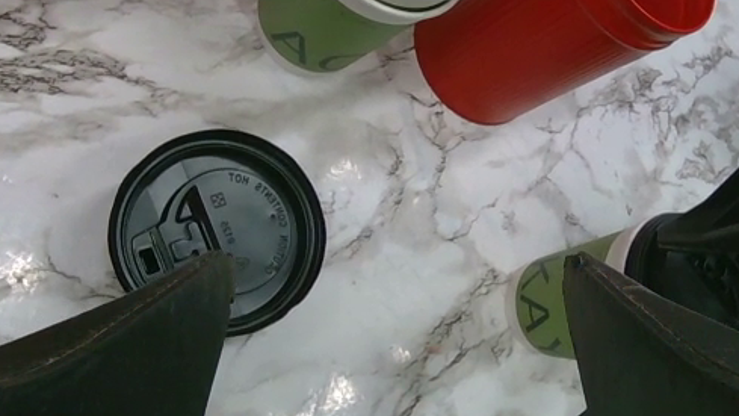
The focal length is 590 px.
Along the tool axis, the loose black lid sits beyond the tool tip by 77 mm.
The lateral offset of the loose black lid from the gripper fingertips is 86 mm to the left.
